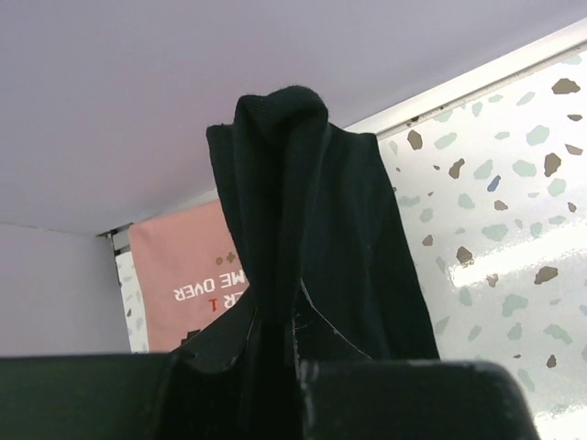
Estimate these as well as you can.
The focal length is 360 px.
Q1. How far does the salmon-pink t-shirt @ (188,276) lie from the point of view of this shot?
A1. I'd estimate 14.7 inches.

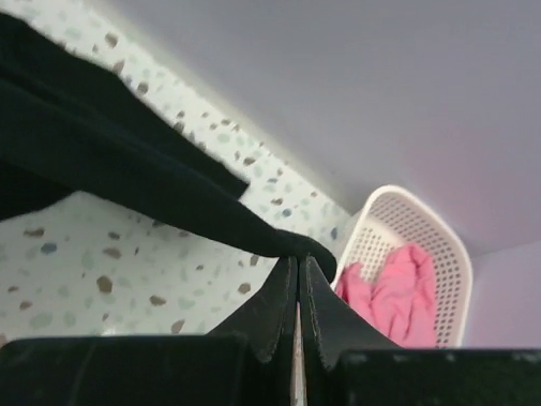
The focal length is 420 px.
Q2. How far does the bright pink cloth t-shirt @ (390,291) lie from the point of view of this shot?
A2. I'd estimate 24.6 inches.

